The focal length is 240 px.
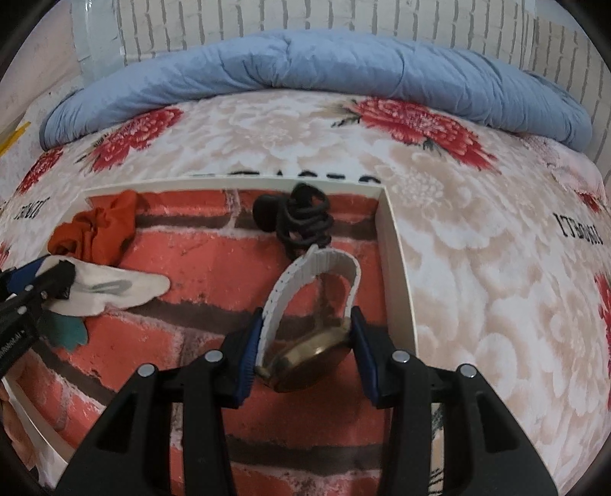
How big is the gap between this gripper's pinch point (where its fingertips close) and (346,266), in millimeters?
37

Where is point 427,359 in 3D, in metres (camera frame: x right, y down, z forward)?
(0.077, 0.069, 0.122)

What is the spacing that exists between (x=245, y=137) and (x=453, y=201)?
0.853 feet

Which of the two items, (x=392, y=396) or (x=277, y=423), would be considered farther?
(x=277, y=423)

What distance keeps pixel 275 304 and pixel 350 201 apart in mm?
100

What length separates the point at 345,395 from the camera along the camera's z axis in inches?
4.31

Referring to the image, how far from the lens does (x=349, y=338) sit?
97mm

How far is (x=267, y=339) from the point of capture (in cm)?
10.1

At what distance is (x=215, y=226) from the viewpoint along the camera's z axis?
0.180 meters

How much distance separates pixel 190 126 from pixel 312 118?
204 mm

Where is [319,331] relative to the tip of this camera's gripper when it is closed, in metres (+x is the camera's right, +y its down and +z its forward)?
(0.005, -0.002, -0.034)

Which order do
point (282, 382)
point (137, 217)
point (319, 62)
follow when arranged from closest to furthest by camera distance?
point (282, 382), point (137, 217), point (319, 62)

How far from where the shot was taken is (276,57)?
0.364 metres

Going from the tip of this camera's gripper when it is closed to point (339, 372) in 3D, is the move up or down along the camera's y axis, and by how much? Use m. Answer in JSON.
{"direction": "down", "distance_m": 0.032}

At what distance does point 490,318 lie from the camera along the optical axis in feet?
0.427

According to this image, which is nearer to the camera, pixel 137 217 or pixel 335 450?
pixel 335 450

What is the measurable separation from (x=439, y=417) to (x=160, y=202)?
0.276m

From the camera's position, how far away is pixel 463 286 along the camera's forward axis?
149 mm

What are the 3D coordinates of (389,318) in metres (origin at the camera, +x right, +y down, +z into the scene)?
(0.050, 0.041, 0.132)

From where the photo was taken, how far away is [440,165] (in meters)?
0.231

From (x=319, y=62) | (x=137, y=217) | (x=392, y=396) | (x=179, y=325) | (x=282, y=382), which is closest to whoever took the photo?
(x=392, y=396)

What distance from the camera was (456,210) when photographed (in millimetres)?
191

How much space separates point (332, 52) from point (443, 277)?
1.585 feet

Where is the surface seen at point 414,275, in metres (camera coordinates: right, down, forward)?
(0.080, 0.019, 0.159)

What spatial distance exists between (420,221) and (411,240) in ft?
0.083

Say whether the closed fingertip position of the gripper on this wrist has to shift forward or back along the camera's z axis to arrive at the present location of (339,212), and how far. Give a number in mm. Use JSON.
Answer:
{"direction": "forward", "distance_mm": 52}

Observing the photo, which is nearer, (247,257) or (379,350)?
(379,350)
